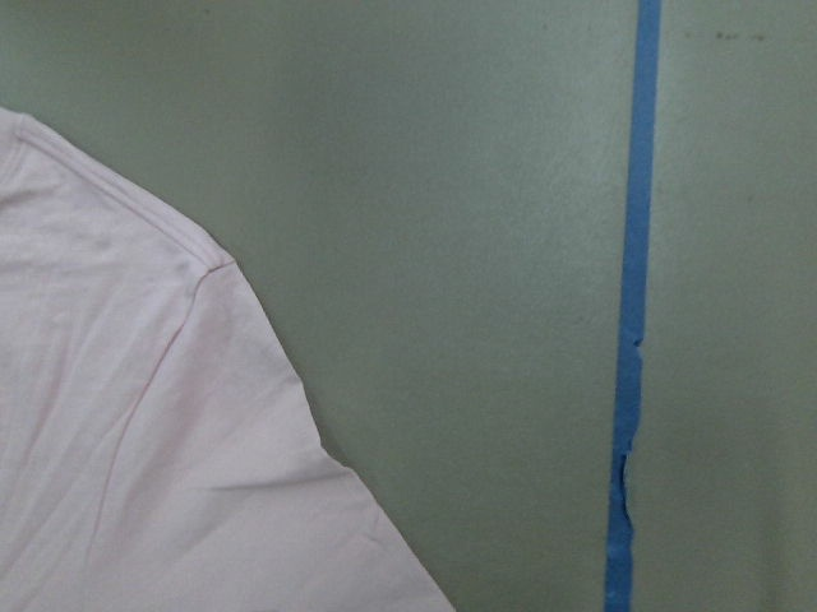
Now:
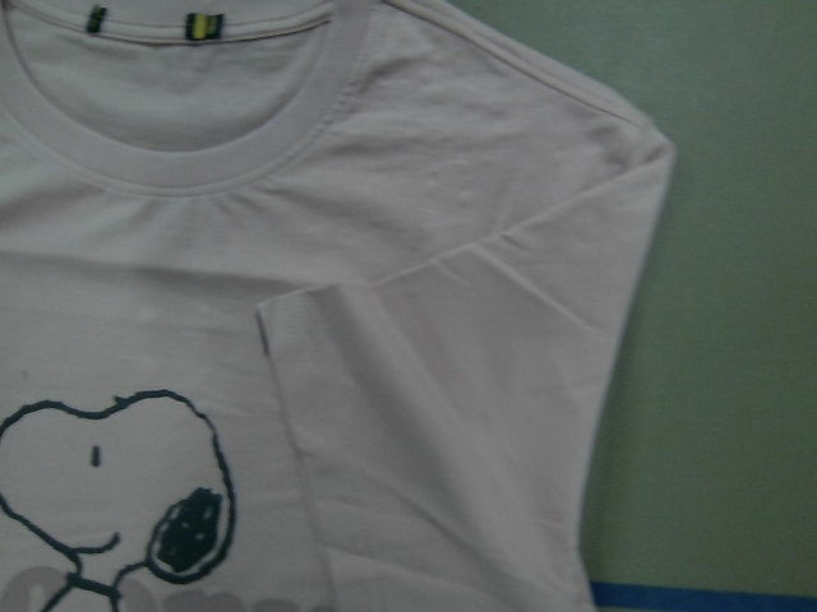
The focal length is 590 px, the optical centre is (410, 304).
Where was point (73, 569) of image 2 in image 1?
out of view
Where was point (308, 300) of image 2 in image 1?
out of view
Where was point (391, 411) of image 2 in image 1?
out of view
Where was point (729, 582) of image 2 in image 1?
out of view
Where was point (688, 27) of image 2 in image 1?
[278, 176]
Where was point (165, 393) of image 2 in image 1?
out of view
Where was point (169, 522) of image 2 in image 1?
out of view
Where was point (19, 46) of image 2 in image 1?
out of view
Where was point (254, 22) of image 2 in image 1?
out of view
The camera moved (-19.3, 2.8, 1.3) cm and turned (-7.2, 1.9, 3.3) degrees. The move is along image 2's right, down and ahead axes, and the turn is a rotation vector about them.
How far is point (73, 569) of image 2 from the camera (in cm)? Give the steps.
In image 1: out of view, so can't triangulate
Estimated depth ~ 24.7 cm
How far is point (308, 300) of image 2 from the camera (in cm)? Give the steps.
In image 1: out of view, so can't triangulate
Estimated depth ~ 25.1 cm
